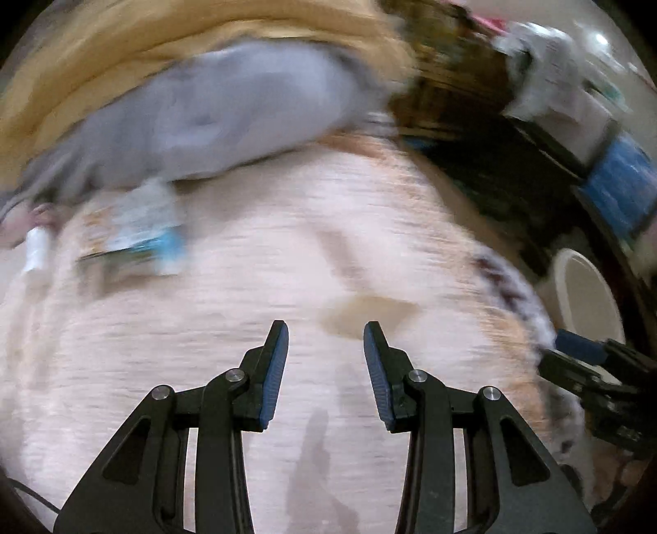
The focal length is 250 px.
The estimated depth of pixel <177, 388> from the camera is 6 inches.
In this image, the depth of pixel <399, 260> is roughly 8 inches.
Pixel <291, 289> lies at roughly 8 inches from the camera.
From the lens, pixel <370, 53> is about 8 inches away.
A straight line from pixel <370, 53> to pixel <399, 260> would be 10 inches long.
